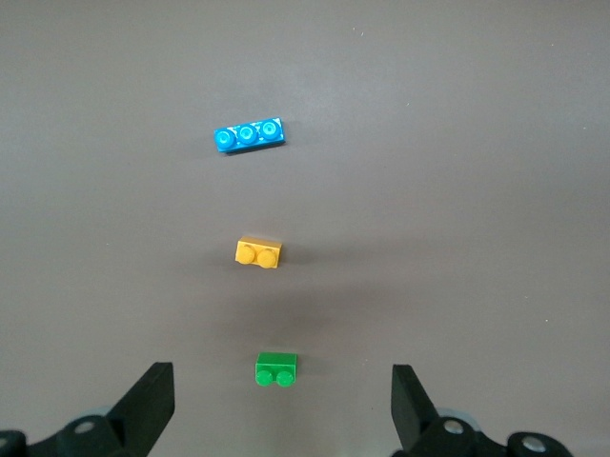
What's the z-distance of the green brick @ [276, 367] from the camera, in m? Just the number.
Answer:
0.581
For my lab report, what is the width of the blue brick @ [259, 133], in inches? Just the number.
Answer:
1.3
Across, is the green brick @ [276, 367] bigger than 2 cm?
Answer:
Yes
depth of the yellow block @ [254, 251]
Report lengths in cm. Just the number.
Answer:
54.3
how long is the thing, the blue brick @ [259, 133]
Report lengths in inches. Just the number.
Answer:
3.7
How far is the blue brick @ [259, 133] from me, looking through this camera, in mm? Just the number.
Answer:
508
